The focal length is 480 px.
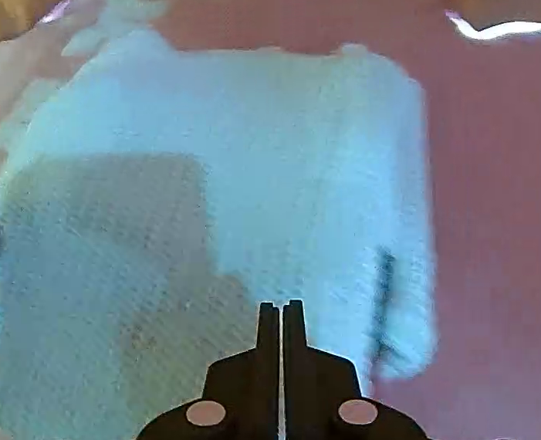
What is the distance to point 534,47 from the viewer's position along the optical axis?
1.059 feet

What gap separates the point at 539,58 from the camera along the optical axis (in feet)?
1.033

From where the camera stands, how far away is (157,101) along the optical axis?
23.1 centimetres

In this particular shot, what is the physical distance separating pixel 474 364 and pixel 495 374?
0.037 ft

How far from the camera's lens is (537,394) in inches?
7.23

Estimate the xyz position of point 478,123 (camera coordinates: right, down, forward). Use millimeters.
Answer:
(135, -62, 285)

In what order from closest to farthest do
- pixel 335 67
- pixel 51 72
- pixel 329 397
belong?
pixel 329 397 < pixel 335 67 < pixel 51 72

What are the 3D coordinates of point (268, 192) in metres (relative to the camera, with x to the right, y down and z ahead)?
(-0.001, -0.011, 0.188)

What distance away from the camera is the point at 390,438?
74 mm

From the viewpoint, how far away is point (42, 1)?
1.499ft

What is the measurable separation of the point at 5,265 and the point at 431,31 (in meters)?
0.343

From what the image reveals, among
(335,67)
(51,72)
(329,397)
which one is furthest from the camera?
(51,72)

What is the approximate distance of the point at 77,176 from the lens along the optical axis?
0.209 m

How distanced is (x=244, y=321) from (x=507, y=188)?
0.588 ft

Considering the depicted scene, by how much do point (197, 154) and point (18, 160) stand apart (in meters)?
0.106

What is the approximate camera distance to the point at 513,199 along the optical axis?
0.247 meters

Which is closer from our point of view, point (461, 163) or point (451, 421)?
point (451, 421)

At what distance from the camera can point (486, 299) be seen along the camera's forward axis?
0.217 metres

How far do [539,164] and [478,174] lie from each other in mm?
44

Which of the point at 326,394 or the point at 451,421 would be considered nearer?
the point at 326,394

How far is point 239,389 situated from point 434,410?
0.134 m

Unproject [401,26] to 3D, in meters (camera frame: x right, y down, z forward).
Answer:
(0.107, -0.157, 0.357)
